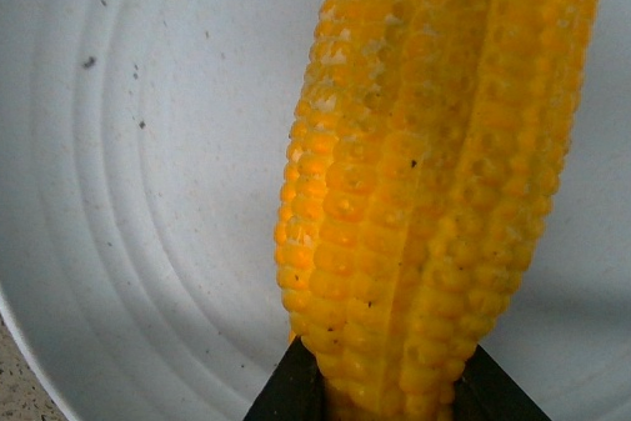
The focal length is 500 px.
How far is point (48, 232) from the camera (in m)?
0.12
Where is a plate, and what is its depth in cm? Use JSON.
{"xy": [130, 55], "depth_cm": 12.5}
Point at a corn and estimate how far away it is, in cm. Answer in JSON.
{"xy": [439, 99], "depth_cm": 7.3}
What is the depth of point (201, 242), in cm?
13.4
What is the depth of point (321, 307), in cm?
8.0
